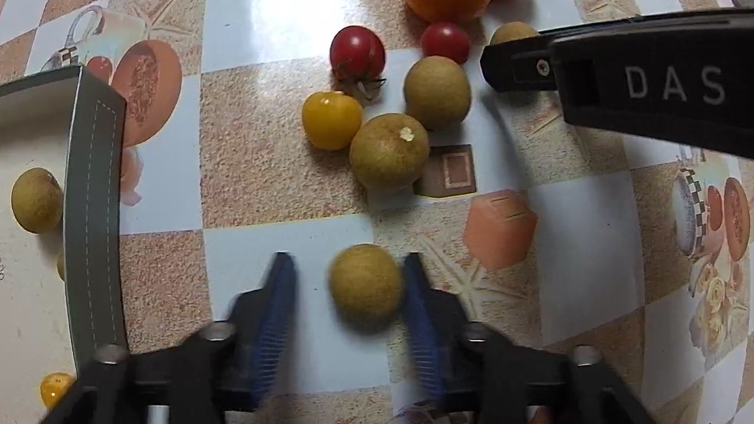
> farther from camera: the lone longan or the checked tablecloth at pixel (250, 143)? Use a full sentence.
Of the two, the lone longan and the checked tablecloth, the farther is the checked tablecloth.
> Estimate, in the real 3D scene, the distance from the tray at pixel (94, 173) to the checked tablecloth. In inches, please. Use a full sentence.
The straight-line distance between the tray and the checked tablecloth is 2.5 inches.
> Quick one: is the lone longan under 2 inches wide? Reply YES or NO.
YES
> Range to the tray? In inches, please. Use a full sentence.
Looking through the camera, the tray is about 4.5 inches away.
